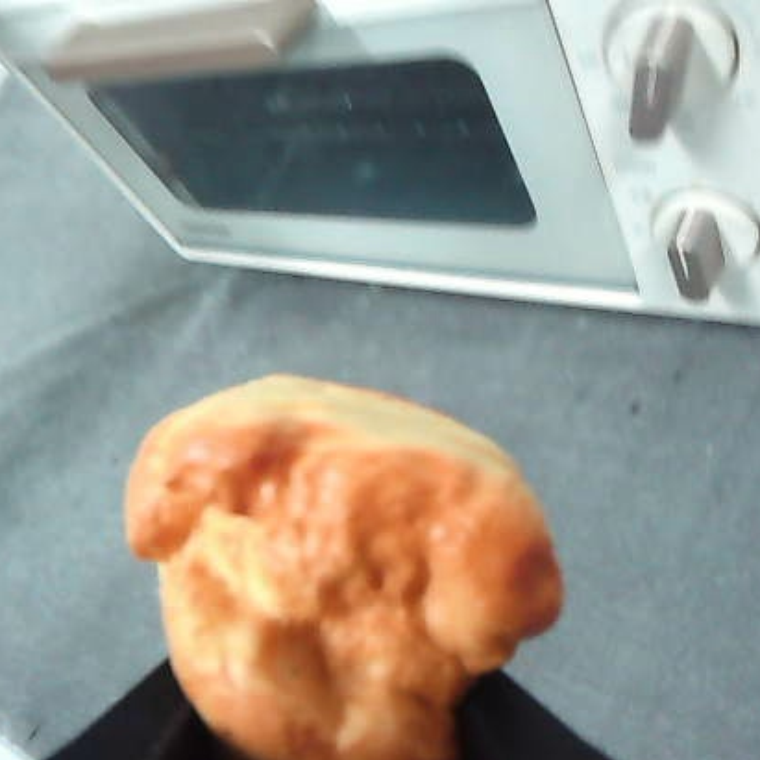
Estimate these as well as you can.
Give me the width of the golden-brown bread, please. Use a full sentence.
From the image, the width of the golden-brown bread is estimated at 4.3 centimeters.
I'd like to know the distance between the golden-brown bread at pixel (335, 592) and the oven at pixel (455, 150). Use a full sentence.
The estimated distance from the oven to the golden-brown bread is 28.3 centimeters.
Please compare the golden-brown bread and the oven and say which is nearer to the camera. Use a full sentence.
Looking at the golden-brown bread and the oven, what sits nearer the lens is the golden-brown bread.
